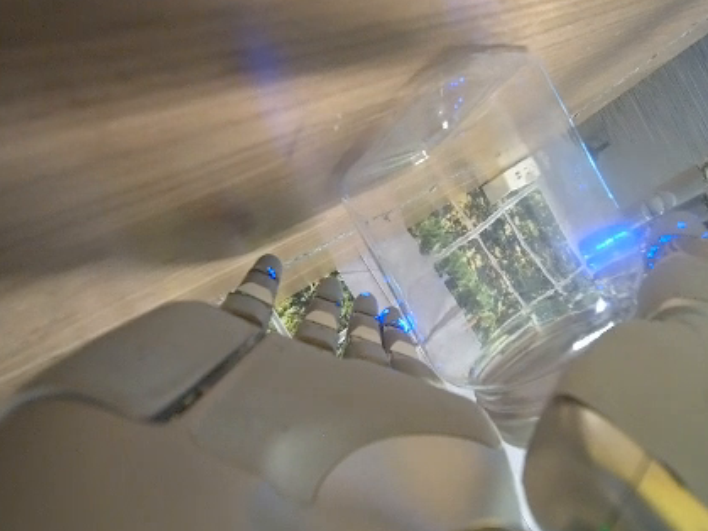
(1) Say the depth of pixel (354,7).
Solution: approximately 7.6 centimetres
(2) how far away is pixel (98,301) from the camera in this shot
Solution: approximately 16.5 centimetres
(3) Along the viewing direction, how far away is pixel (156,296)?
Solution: approximately 20.2 centimetres
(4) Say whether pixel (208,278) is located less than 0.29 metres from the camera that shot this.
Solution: yes
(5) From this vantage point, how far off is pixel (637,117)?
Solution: approximately 124.6 centimetres
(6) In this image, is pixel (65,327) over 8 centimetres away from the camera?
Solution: yes
